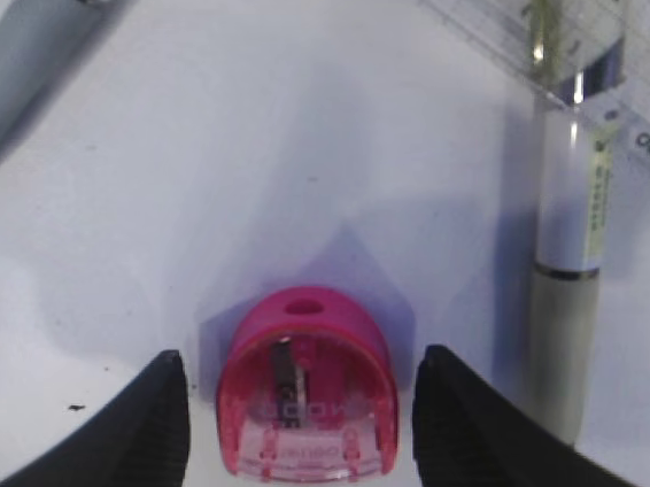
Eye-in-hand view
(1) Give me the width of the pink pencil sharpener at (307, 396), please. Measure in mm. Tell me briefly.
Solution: About 34 millimeters.
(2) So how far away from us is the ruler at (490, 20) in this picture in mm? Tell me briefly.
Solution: Somewhere near 102 millimeters.
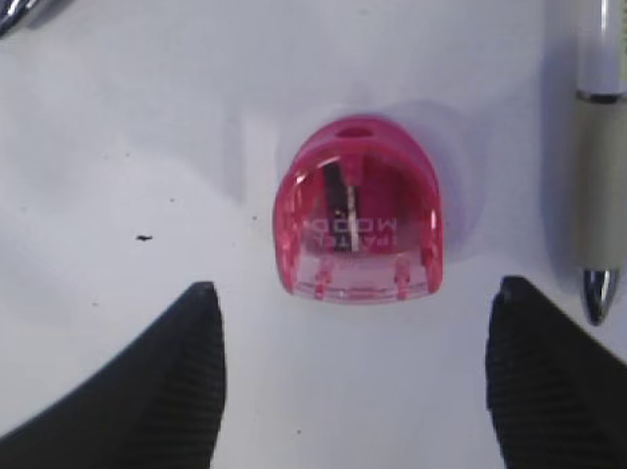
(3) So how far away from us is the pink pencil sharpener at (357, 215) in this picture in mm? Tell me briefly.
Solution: Somewhere near 139 millimeters.
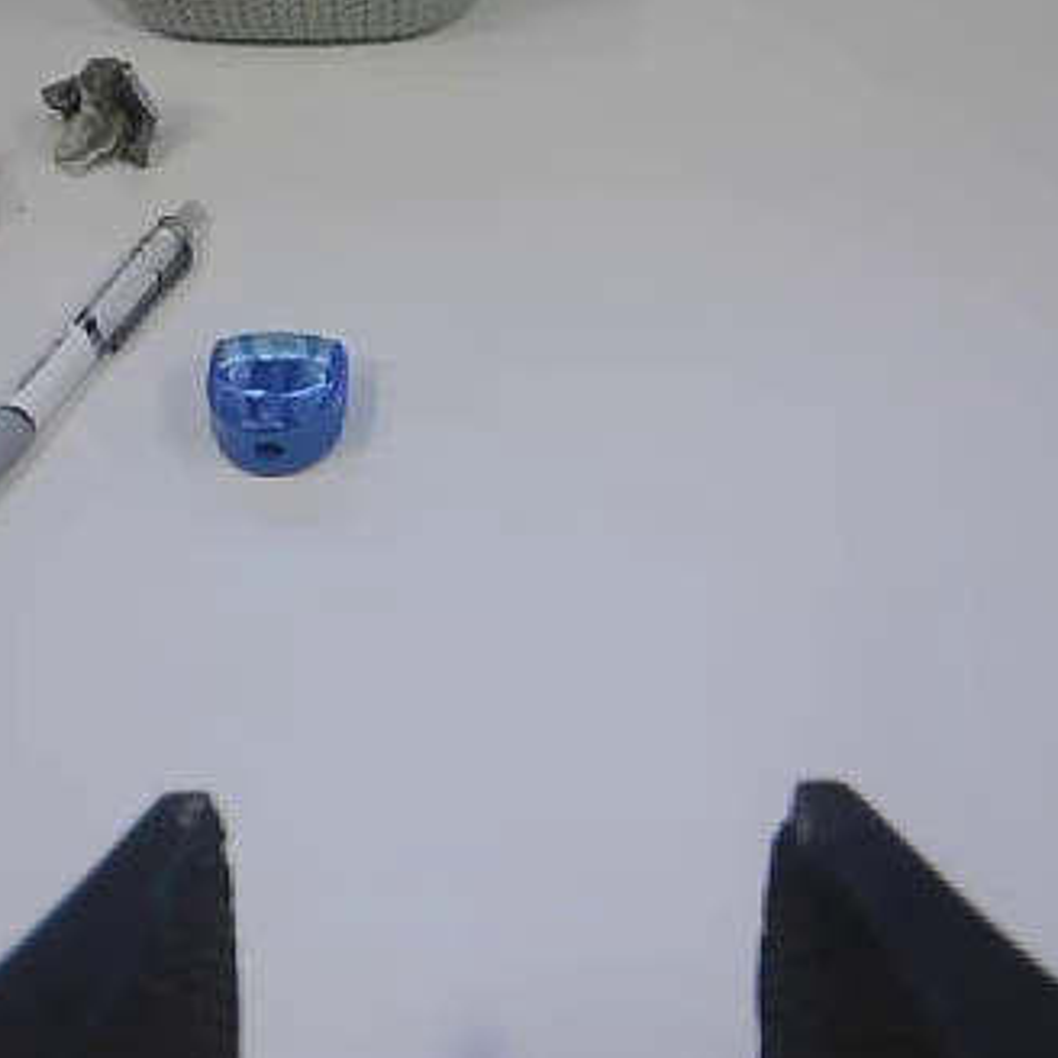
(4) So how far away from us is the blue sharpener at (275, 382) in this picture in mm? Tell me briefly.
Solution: Somewhere near 426 millimeters.
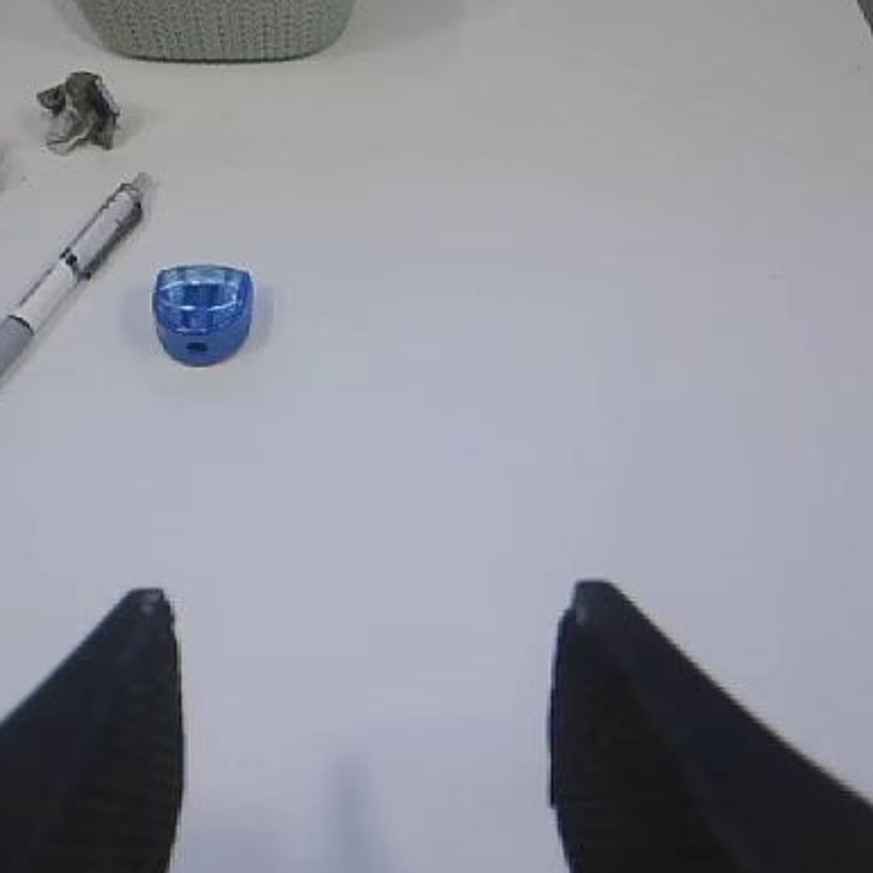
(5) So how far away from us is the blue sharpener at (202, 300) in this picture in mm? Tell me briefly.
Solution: Somewhere near 427 millimeters.
